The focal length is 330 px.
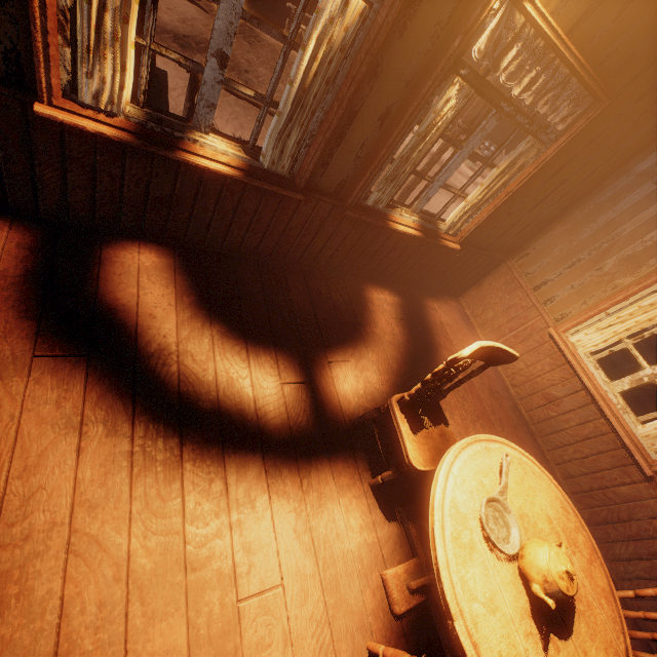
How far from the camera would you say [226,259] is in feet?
9.70

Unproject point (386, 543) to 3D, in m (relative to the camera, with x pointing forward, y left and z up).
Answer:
(2.26, -0.40, -1.48)

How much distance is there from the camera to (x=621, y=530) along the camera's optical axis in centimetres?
321

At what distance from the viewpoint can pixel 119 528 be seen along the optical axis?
1.62 metres

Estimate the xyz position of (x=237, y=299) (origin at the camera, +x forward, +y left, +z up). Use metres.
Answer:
(2.77, 0.77, 0.25)

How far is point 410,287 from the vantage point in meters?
4.30

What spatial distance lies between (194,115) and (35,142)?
908 millimetres

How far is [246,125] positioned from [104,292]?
581 centimetres

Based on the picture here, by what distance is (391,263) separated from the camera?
12.3 feet

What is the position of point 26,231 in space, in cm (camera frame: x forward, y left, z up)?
(218, 201, 64)

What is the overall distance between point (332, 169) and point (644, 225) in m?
3.17

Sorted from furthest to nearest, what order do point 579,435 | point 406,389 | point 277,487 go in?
point 579,435, point 406,389, point 277,487

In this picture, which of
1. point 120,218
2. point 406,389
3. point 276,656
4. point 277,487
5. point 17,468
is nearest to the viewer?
point 17,468

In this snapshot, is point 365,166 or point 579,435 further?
point 579,435

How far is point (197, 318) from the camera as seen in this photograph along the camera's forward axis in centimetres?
248

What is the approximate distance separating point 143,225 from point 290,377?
5.35 ft

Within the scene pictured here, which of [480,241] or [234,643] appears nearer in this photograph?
[234,643]

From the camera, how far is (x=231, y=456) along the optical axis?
206 cm

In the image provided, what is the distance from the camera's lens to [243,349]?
8.31 ft

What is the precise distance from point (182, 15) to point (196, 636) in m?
11.5

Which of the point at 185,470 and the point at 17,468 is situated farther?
the point at 185,470

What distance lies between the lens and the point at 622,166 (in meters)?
3.41

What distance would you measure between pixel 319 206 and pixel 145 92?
1.38 m
